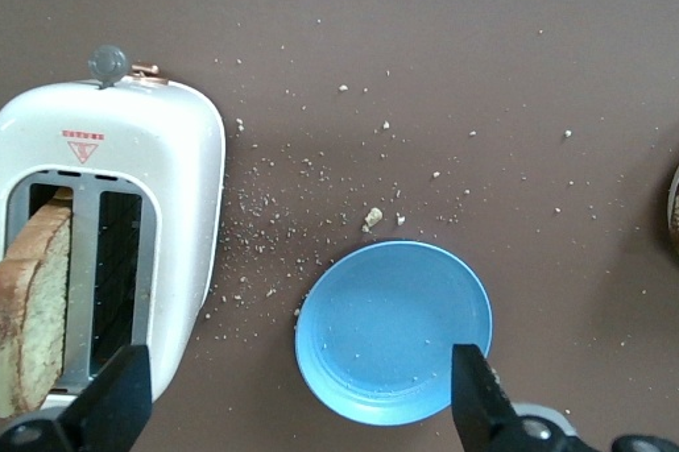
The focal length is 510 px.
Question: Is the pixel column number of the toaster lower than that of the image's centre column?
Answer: yes

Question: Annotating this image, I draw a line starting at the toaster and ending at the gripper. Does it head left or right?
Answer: right

